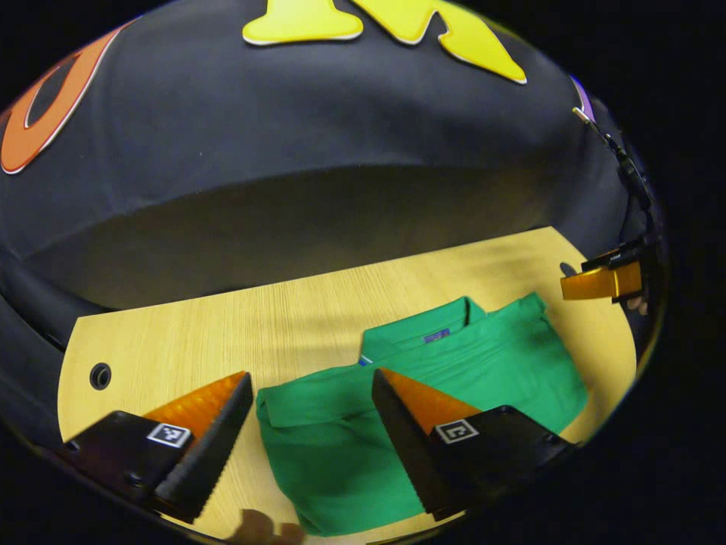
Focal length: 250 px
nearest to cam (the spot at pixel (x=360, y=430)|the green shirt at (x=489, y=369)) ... spot at pixel (x=360, y=430)
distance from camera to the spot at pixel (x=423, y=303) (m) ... 0.310
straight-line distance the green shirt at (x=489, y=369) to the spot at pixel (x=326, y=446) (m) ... 0.213
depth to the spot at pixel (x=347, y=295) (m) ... 0.309
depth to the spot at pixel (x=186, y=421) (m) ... 0.063
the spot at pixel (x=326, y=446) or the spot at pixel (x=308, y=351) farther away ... spot at pixel (x=308, y=351)
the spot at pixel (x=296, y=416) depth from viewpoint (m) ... 0.197
